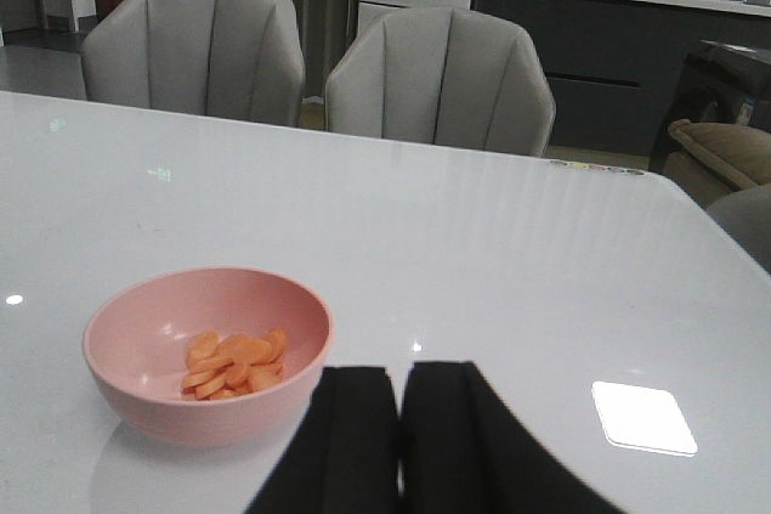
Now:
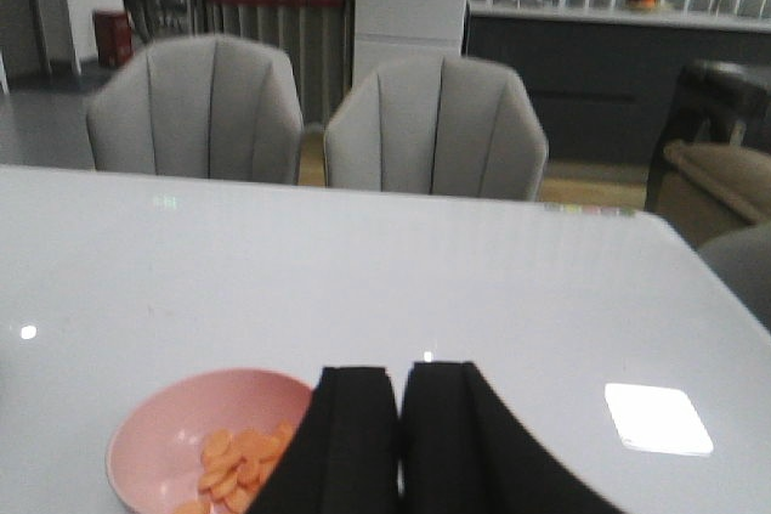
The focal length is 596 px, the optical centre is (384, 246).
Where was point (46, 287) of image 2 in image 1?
[29, 196]
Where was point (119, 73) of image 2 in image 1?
[117, 9]
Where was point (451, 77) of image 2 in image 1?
[459, 29]
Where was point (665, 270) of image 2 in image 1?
[673, 222]
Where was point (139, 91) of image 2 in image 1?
[135, 28]
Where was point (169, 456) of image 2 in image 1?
[152, 351]
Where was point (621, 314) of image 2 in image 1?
[627, 258]
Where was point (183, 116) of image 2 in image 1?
[181, 57]
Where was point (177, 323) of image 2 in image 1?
[166, 237]
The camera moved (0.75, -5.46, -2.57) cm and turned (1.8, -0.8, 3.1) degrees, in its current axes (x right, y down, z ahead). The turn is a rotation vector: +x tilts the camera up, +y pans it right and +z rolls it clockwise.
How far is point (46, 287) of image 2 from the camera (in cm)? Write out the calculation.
Same point in image 1: (29, 196)
Lens distortion: small
Without the rotation = (29, 196) rotated by (-1.8, 0.8, -3.1) degrees = (39, 234)
Shift in y = 234 - 287 = -53 px
Pixels from centre = 234 - 246 = -12 px
Depth = (focal length · move down - pixels from centre · move ahead) / shift = (596 · (-5.46) - (-12) · (-2.57)) / (-53) = (-3254.16 - 30.84) / (-53) = -3285 / (-53) = 62.0 cm
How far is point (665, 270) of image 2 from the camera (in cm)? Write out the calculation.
Same point in image 1: (673, 222)
Lens distortion: small
Without the rotation = (673, 222) rotated by (-1.8, 0.8, -3.1) degrees = (682, 225)
Shift in y = 225 - 270 = -45 px
Pixels from centre = 225 - 246 = -21 px
Depth = (focal length · move down - pixels from centre · move ahead) / shift = (596 · (-5.46) - (-21) · (-2.57)) / (-45) = (-3254.16 - 53.97) / (-45) = -3308.13 / (-45) = 73.5 cm
